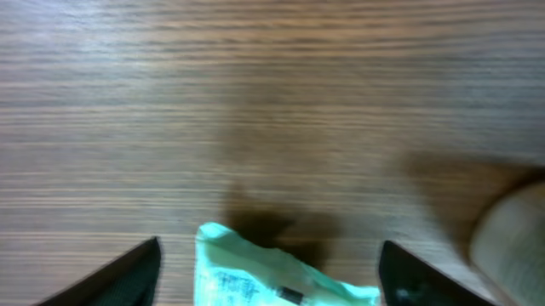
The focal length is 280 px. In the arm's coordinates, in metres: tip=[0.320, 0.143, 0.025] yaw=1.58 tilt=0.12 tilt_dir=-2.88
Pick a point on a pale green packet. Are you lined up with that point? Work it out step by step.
Pale green packet: pixel (249, 274)
Spot straight below the gripper: (272, 203)
Offset right in the picture ≈ -0.007 m
Offset up in the picture ≈ -0.016 m
Picture right, in the arm's axes = (cos(yaw), sin(yaw)) = (cos(1.58), sin(1.58)) = (-0.009, 1.000)
Picture up, in the arm's axes = (-sin(yaw), cos(yaw)) = (-1.000, -0.009)
Move = offset right · picture right + offset up · picture up = -0.007 · (-0.009, 1.000) + (-0.016) · (-1.000, -0.009) = (0.016, -0.007) m
Goal = tip + move = (0.320, 0.143) + (0.016, -0.007) = (0.336, 0.136) m
Length of the move = √(0.016² + (-0.007)²) = 0.017 m
Lined up (within 0.02 m)? 0.017 < 0.02, so yes
